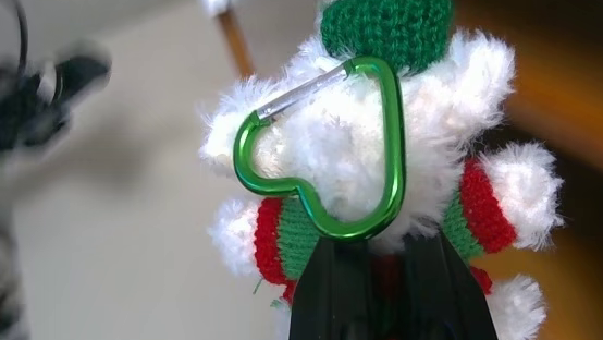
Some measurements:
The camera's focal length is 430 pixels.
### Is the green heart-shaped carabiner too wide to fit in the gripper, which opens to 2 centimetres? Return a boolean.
True

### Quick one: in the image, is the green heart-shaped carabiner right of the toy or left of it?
left

